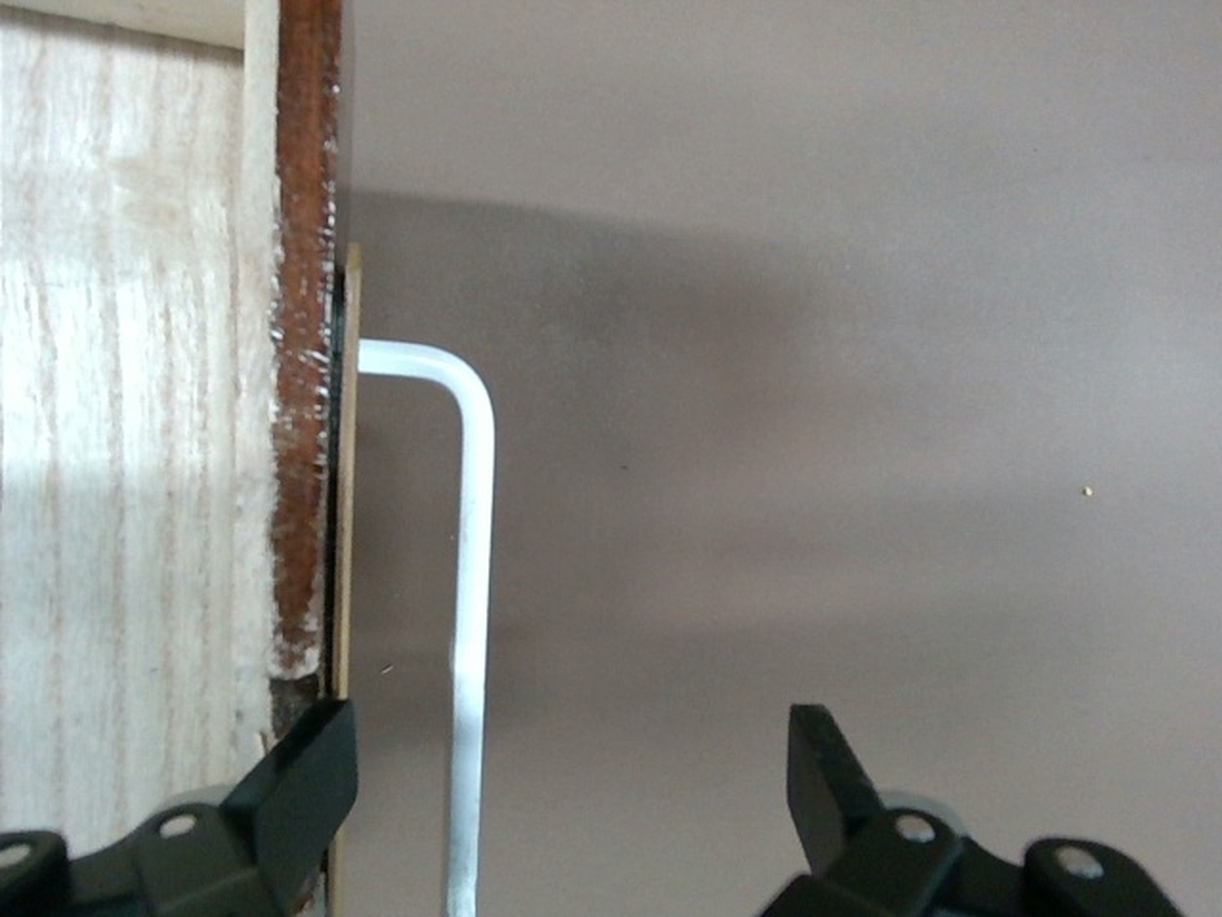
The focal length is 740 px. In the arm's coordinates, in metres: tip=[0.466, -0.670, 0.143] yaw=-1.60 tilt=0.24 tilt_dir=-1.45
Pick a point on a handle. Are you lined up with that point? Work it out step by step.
Handle: pixel (468, 572)
Going straight down, the gripper lands at: (509, 596)
Gap right in the picture: about -0.016 m
Gap up in the picture: about 0.012 m
Picture right, in the arm's axes = (cos(yaw), sin(yaw)) = (cos(-1.60), sin(-1.60)) = (-0.029, -1.000)
Picture up, in the arm's axes = (-sin(yaw), cos(yaw)) = (1.000, -0.029)
Move = gap right * picture right + gap up * picture up = -0.016 * (-0.029, -1.000) + 0.012 * (1.000, -0.029) = (0.012, 0.016) m
Target = tip + move = (0.466, -0.670) + (0.012, 0.016) = (0.478, -0.654) m
Distance to move = sqrt(0.012^2 + 0.016^2) = 0.02000 m
Lined up (within 0.02 m)? 0.02000 >= 0.02, so no
